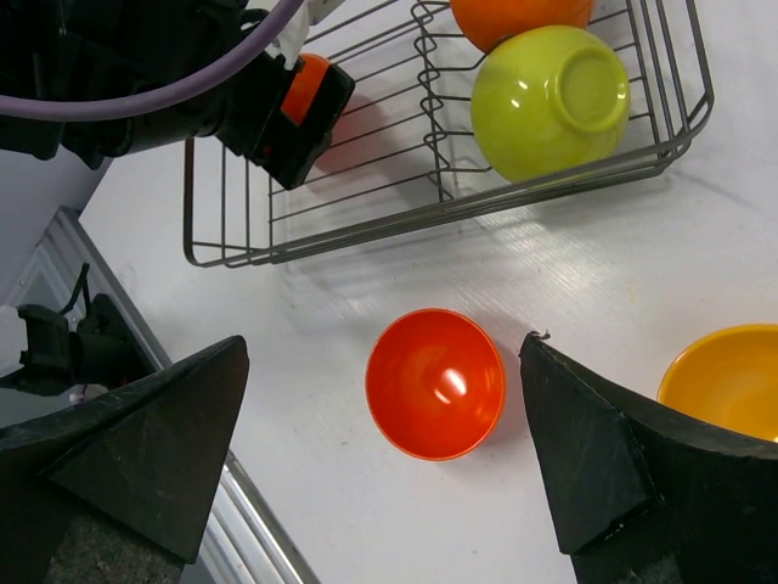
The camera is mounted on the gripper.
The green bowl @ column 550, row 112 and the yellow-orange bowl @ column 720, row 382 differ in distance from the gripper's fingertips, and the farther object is the yellow-orange bowl.
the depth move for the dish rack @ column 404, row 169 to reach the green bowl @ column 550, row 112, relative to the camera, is closer
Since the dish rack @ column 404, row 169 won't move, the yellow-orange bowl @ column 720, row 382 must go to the left in the image to meet it.
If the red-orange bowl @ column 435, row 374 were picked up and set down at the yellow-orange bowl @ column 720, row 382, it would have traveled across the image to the right.
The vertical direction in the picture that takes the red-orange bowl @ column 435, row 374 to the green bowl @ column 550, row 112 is up.
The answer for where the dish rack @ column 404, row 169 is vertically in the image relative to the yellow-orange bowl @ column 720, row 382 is up.
